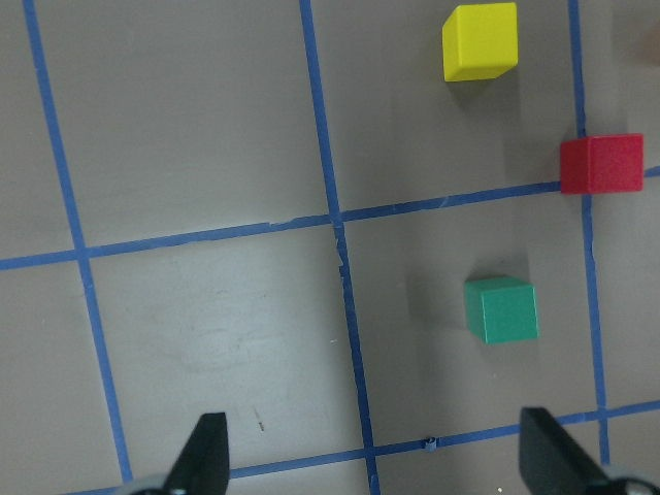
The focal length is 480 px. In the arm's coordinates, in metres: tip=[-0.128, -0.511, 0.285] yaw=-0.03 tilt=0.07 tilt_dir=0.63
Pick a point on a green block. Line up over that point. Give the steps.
Green block: at (500, 303)
Where the gripper would land: (331, 288)
Error right in the picture: about 0.144 m
Error up in the picture: about -0.011 m
Picture right, in the arm's axes = (cos(yaw), sin(yaw)) = (cos(-0.03), sin(-0.03)) = (1.000, -0.030)
Picture up, in the arm's axes = (-sin(yaw), cos(yaw)) = (0.030, 1.000)
Move = error right * picture right + error up * picture up = 0.144 * (1.000, -0.030) + (-0.011) * (0.030, 1.000) = (0.144, -0.015) m
Goal = tip + move = (-0.128, -0.511) + (0.144, -0.015) = (0.016, -0.526) m
Length of the move = sqrt(0.144^2 + (-0.015)^2) = 0.145 m
Lined up before the move (within 0.02 m)? 0.145 >= 0.02, so no
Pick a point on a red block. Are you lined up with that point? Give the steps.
Red block: at (599, 164)
Where the gripper would land: (331, 288)
Error right in the picture: about 0.228 m
Error up in the picture: about 0.108 m
Picture right, in the arm's axes = (cos(yaw), sin(yaw)) = (cos(-0.03), sin(-0.03)) = (1.000, -0.030)
Picture up, in the arm's axes = (-sin(yaw), cos(yaw)) = (0.030, 1.000)
Move = error right * picture right + error up * picture up = 0.228 * (1.000, -0.030) + 0.108 * (0.030, 1.000) = (0.231, 0.101) m
Goal = tip + move = (-0.128, -0.511) + (0.231, 0.101) = (0.103, -0.410) m
Length of the move = sqrt(0.231^2 + 0.101^2) = 0.252 m
Lined up (within 0.02 m)? 0.252 >= 0.02, so no
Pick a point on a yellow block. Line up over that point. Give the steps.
Yellow block: at (480, 33)
Where the gripper would land: (331, 288)
Error right in the picture: about 0.122 m
Error up in the picture: about 0.213 m
Picture right, in the arm's axes = (cos(yaw), sin(yaw)) = (cos(-0.03), sin(-0.03)) = (1.000, -0.030)
Picture up, in the arm's axes = (-sin(yaw), cos(yaw)) = (0.030, 1.000)
Move = error right * picture right + error up * picture up = 0.122 * (1.000, -0.030) + 0.213 * (0.030, 1.000) = (0.128, 0.209) m
Goal = tip + move = (-0.128, -0.511) + (0.128, 0.209) = (0.000, -0.302) m
Length of the move = sqrt(0.128^2 + 0.209^2) = 0.245 m
Lined up before the move (within 0.02 m)? 0.245 >= 0.02, so no
